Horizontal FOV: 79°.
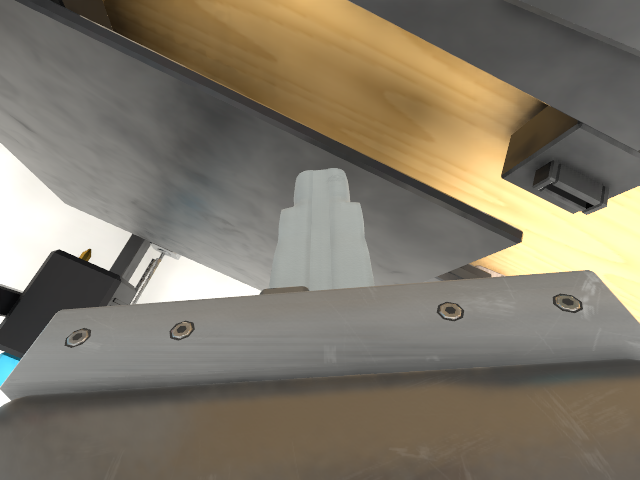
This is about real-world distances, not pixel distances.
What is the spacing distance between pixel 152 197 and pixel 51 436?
1.047ft

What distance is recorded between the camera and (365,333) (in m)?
0.069

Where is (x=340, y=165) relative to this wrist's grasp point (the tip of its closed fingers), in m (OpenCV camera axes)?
(0.009, -0.015, 0.024)

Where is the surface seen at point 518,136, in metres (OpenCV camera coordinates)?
(0.113, -0.059, 0.221)

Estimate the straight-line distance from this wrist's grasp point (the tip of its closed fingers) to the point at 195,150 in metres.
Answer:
0.108

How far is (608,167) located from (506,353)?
0.171m

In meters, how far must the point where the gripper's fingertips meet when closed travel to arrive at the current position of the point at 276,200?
0.094

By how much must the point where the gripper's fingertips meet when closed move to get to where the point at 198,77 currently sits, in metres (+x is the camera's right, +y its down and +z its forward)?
(-0.056, -0.053, 0.012)

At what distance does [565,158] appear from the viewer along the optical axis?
190 mm

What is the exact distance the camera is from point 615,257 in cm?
32.0

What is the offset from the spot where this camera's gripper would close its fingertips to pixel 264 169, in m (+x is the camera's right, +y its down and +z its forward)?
(-0.033, -0.019, 0.057)

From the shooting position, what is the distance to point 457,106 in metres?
0.244

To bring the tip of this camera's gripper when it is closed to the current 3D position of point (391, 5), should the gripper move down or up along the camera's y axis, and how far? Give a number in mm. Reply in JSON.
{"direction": "up", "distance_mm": 73}

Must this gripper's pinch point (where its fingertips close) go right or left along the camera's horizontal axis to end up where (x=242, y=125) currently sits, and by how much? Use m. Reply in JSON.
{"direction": "left", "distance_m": 0.039}

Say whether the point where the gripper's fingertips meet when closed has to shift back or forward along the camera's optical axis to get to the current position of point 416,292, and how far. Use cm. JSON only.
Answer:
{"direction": "back", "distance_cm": 8.7}

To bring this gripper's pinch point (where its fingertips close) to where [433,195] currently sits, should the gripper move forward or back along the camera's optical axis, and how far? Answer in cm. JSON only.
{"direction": "forward", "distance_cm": 2.2}

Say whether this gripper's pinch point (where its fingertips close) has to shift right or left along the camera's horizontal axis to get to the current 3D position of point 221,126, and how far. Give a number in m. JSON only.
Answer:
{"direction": "left", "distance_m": 0.051}

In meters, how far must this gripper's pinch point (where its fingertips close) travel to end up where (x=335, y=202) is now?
0.032

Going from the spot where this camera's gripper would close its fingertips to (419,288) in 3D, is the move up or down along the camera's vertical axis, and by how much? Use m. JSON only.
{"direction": "down", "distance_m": 0.030}

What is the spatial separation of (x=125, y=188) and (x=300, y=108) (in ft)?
0.594
